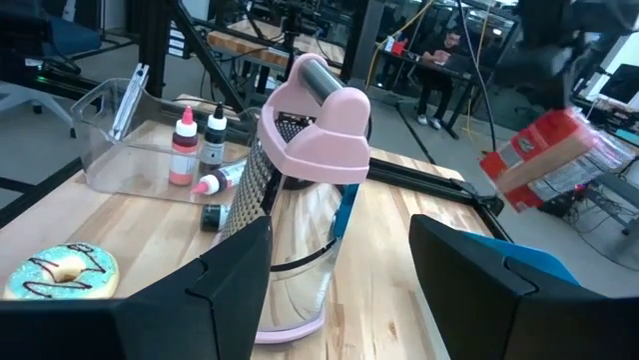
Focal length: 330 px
If a flashlight at the white label at [183, 163] were aimed straight at the donut at [70, 271], which way across the photo would its beam point, right or left?
a) left b) right
Answer: a)
If the white label at [183, 163] were removed, would the number of items to the right of the gripper, from the camera's view, go down?
a) yes b) no
Answer: b)
If the donut at [70, 271] swapped spots with whatever lies at the centre of the frame, would the centre item head right or left?
a) left b) right
Answer: a)
